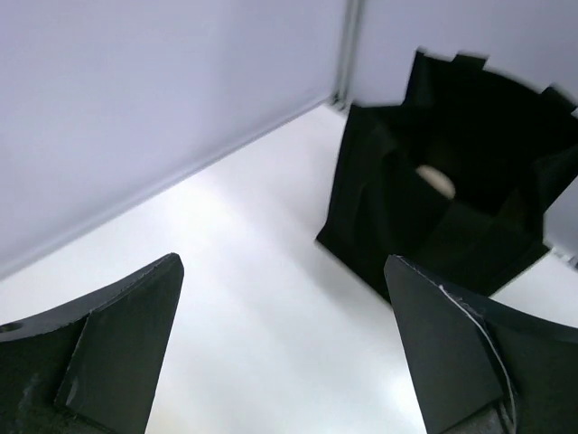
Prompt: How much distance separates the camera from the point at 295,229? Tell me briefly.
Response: The point at 295,229 lies at roughly 65.5 centimetres from the camera.

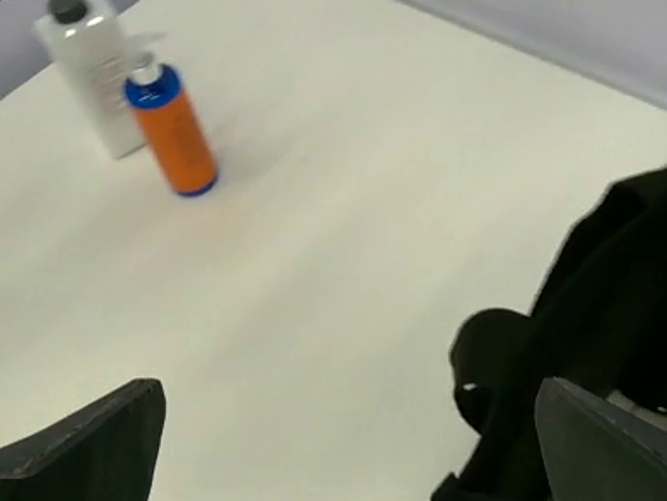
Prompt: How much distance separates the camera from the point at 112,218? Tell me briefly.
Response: The point at 112,218 lies at roughly 73.4 centimetres from the camera.

